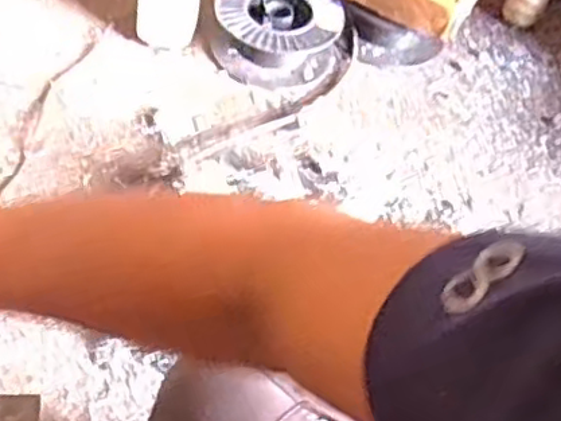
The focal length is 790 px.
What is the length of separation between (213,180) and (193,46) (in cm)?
46.3

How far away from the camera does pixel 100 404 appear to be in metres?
1.18

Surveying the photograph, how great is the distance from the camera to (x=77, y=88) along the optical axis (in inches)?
64.11

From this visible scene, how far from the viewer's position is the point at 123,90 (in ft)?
5.42

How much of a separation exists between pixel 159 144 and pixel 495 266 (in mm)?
1321

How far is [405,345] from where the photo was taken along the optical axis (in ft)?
0.86

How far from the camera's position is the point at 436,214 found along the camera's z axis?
1492 millimetres

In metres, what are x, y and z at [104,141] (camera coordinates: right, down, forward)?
(-0.353, -0.137, 1.560)

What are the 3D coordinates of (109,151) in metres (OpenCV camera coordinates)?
(-0.337, -0.116, 1.536)

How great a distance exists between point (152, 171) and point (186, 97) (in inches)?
8.92

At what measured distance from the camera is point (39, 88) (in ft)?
5.25

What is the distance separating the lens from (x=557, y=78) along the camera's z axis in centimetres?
188.0

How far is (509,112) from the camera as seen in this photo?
180.6 centimetres

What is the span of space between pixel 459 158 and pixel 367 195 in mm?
268

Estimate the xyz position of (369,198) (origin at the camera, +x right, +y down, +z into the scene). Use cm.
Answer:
(16.2, -2.1, 152.1)

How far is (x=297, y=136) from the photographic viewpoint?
1631 mm

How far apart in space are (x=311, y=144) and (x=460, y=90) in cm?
41.5
